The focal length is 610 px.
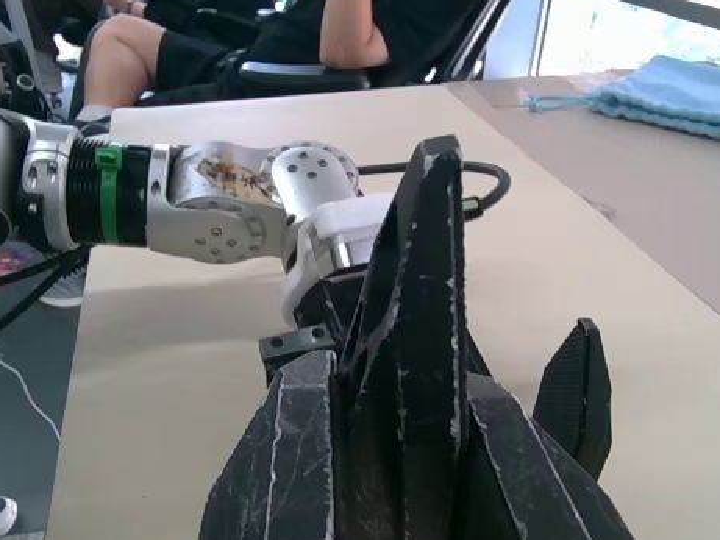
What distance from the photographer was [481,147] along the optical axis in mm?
607

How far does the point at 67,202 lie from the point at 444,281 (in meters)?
0.28

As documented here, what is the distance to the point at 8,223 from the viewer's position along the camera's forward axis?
28.8cm

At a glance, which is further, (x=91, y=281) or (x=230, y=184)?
(x=91, y=281)

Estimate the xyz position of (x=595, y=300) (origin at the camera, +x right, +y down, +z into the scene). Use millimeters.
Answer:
(150, 20, 394)

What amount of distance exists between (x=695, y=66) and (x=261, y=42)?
90.3cm

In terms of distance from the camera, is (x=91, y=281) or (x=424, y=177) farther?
(x=91, y=281)

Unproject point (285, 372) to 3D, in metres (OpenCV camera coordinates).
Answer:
(-0.010, 0.014, 0.080)

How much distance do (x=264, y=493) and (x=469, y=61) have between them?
1356 millimetres

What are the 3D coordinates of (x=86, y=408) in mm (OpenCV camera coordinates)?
(-145, 73, 316)

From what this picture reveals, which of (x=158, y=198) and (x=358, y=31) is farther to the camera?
(x=358, y=31)

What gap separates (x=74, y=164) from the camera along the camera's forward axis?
0.984ft

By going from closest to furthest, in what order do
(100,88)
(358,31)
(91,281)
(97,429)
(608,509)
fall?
(608,509)
(97,429)
(91,281)
(358,31)
(100,88)

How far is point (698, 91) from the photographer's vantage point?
700 millimetres

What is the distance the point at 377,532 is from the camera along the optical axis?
0.07 meters

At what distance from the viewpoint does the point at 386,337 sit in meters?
0.07

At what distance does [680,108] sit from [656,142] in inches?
2.11

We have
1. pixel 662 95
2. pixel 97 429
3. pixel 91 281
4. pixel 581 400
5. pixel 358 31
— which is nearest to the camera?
pixel 581 400

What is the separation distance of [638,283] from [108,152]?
335 millimetres

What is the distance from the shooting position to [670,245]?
17.87 inches

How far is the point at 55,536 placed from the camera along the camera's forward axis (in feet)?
0.81

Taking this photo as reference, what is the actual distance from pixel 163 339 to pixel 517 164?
0.36 metres

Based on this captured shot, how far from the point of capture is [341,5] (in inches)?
45.75
